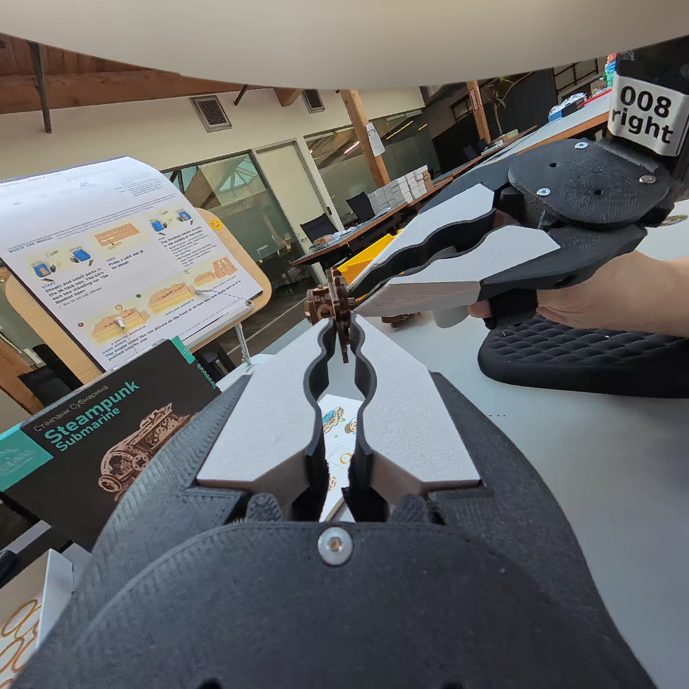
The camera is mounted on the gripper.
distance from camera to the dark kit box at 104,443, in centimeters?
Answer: approx. 30.9 cm
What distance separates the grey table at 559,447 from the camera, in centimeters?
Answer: approx. 20.9 cm
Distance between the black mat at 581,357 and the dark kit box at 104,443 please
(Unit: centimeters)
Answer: approx. 47.1 cm
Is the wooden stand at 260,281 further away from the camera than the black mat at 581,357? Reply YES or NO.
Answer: YES
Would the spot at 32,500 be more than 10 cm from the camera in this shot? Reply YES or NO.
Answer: YES
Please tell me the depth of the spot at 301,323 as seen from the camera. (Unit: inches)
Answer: approx. 31.3 in
